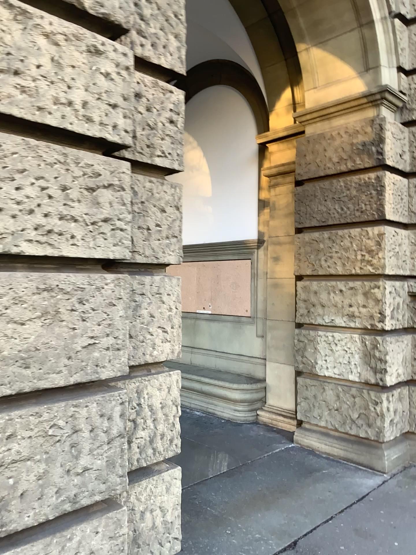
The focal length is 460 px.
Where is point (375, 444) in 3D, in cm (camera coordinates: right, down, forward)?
(157, 162, 431)

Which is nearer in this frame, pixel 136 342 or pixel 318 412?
pixel 136 342

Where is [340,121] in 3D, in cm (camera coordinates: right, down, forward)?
(133, -150, 461)

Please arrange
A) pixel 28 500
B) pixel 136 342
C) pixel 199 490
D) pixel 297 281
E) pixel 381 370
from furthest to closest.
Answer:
pixel 297 281
pixel 381 370
pixel 199 490
pixel 136 342
pixel 28 500

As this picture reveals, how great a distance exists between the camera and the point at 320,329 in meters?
4.71

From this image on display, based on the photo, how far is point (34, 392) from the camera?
1.82 meters

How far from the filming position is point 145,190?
2.32 metres

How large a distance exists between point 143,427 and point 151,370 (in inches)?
11.3

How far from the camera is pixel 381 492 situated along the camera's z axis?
3766mm

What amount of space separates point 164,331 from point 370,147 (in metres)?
2.99

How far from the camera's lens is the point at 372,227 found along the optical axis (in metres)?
4.31

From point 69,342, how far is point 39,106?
0.93m

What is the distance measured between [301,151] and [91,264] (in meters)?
3.45

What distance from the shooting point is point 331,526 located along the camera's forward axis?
3.19 m

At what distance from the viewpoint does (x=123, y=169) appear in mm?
2047

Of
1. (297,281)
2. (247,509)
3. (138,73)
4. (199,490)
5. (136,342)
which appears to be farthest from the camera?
(297,281)

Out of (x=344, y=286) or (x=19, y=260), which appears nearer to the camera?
(x=19, y=260)

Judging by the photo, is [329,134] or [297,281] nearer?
[329,134]

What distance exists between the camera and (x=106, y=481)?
1964 mm

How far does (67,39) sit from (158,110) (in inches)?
25.0

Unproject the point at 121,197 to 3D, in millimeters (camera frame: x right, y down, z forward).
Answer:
(-380, -328, 2037)

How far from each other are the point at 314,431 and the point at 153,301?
10.2 ft

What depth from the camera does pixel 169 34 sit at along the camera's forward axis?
7.89 ft
